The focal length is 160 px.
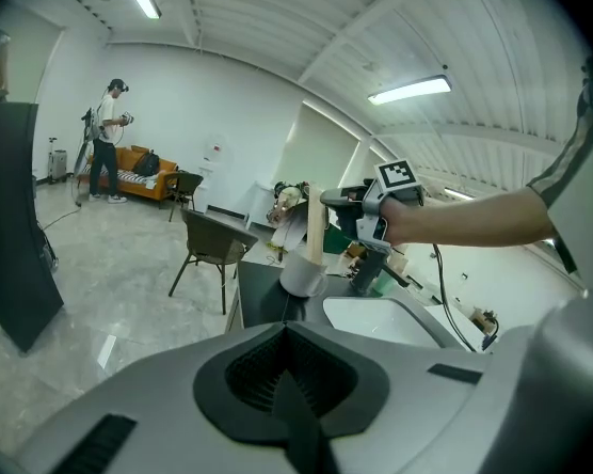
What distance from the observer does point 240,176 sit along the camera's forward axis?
2700 mm

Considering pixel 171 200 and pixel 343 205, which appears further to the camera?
pixel 171 200

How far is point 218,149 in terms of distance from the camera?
86.30 inches

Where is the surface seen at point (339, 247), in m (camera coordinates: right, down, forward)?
(0.925, 0.212, 3.411)

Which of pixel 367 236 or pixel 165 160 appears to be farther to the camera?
pixel 165 160

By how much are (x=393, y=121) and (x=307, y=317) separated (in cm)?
373.8

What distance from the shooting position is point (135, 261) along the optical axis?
965mm

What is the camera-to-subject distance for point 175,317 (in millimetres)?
793

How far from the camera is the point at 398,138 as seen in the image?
2.97 metres

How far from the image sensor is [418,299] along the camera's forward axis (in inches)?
126.94

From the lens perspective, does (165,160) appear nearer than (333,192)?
No

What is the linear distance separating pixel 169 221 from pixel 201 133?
1.58m

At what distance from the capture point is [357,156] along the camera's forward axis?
338.2 cm

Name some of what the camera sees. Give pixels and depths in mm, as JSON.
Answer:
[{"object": "cup", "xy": [302, 278], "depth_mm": 322}]

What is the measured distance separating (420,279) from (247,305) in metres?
5.64

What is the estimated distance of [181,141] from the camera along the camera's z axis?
207.7 centimetres

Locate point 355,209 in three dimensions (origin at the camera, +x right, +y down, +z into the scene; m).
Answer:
(0.116, -0.054, 0.310)

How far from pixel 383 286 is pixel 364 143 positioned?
3.77 m
